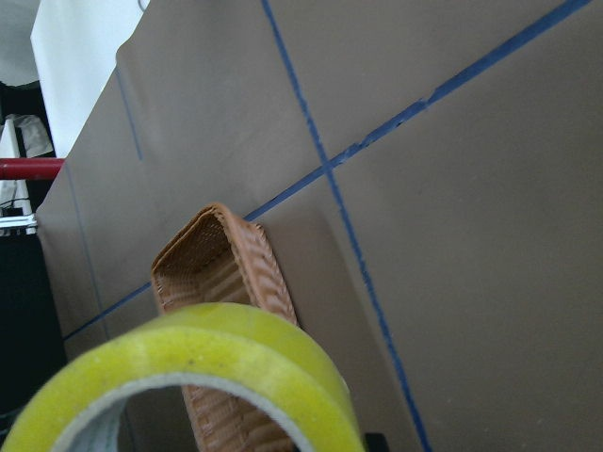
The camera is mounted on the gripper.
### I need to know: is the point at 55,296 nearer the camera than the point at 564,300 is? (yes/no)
No

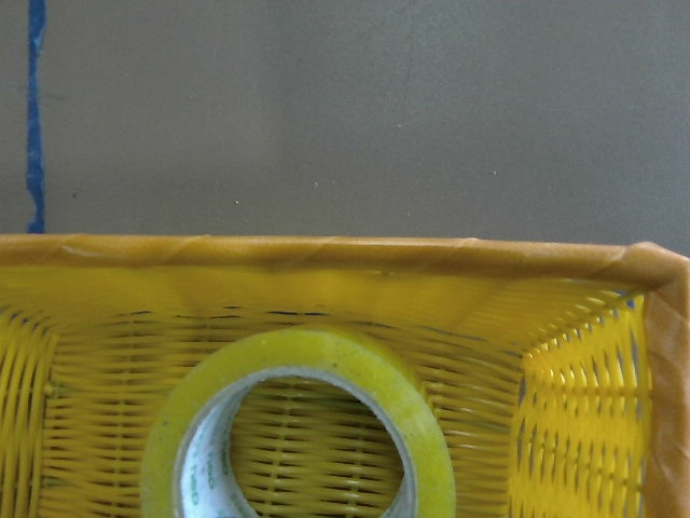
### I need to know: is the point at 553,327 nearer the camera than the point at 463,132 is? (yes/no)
Yes

